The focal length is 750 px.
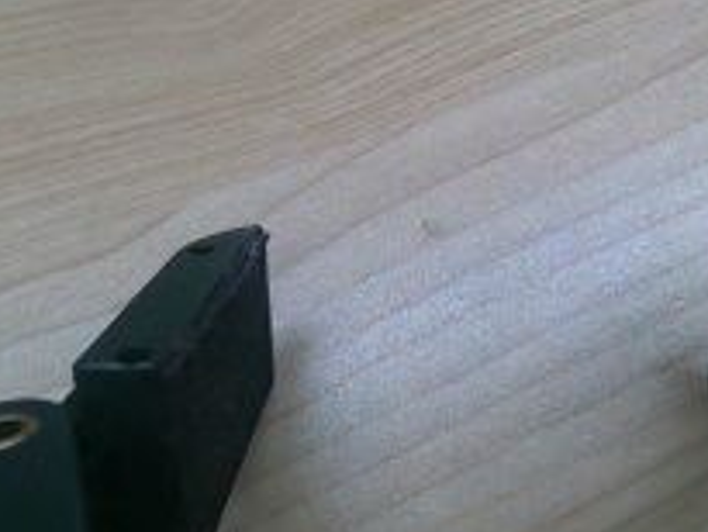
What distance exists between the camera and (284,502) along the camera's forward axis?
0.101m

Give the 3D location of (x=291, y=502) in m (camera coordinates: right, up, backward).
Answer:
(-0.008, -0.031, -0.101)

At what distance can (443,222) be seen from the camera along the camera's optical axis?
0.389 ft

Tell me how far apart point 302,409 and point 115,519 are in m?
0.041

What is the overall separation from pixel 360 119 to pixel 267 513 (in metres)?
0.066

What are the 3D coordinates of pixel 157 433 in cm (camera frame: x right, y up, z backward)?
(-1.6, -1.4, -6.5)

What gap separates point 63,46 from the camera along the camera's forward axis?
142mm

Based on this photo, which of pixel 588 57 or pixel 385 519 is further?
pixel 588 57

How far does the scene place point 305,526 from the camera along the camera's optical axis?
9.9 cm

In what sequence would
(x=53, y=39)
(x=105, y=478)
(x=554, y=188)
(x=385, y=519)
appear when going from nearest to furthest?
(x=105, y=478)
(x=385, y=519)
(x=554, y=188)
(x=53, y=39)

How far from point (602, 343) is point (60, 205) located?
0.089 metres

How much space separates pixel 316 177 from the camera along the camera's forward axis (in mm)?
124

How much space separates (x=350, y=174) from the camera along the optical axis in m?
0.124

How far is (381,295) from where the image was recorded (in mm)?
114

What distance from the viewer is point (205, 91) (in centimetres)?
13.5

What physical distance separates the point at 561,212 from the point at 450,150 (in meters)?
0.022

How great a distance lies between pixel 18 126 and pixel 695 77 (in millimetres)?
120

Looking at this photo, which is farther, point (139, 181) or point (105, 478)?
point (139, 181)

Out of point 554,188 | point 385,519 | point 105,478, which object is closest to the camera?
point 105,478

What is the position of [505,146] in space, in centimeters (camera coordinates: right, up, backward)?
(2.6, 2.0, -12.4)

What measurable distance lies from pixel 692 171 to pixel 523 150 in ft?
0.093

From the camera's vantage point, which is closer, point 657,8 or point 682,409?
point 682,409

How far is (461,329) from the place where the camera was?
110 millimetres
